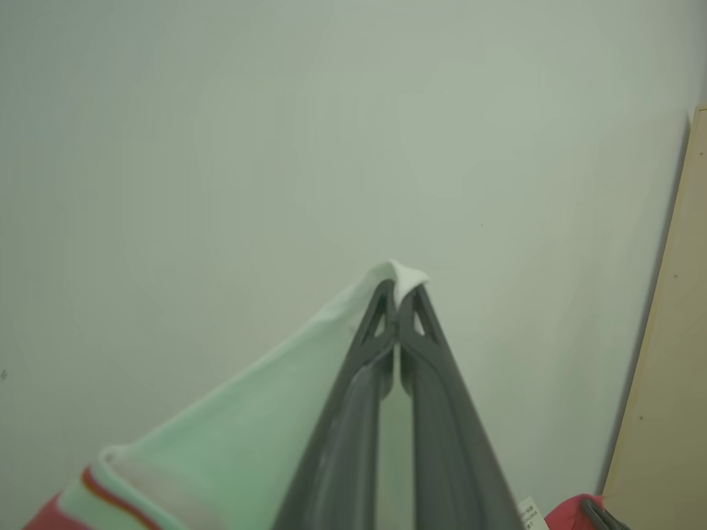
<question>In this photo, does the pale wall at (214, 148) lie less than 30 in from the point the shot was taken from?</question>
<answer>Yep</answer>
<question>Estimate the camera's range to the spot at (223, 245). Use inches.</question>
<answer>15.7 in</answer>
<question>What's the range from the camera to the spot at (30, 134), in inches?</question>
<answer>12.3 in</answer>
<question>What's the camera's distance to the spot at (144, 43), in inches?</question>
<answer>13.7 in</answer>
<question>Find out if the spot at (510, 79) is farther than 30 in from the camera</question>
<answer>Nope</answer>
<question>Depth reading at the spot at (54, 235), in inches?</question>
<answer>12.8 in</answer>
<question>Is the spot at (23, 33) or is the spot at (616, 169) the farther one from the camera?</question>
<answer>The spot at (616, 169)</answer>
